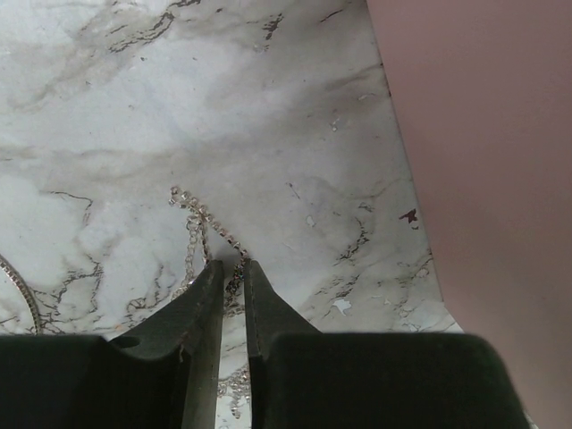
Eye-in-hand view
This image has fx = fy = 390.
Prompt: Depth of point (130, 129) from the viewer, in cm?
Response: The distance between the lens and point (130, 129) is 12.1 cm.

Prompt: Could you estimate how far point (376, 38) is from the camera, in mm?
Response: Point (376, 38) has a depth from the camera of 118 mm.

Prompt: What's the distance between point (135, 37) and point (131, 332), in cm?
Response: Measured in 3D, the distance from point (135, 37) to point (131, 332) is 8.4 cm.

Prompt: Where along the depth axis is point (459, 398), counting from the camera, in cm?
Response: Relative to the camera, point (459, 398) sits at a depth of 3.2 cm.

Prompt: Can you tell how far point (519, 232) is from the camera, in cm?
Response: The camera sees point (519, 232) at a depth of 8.4 cm.

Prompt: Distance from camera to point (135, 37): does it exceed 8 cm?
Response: yes

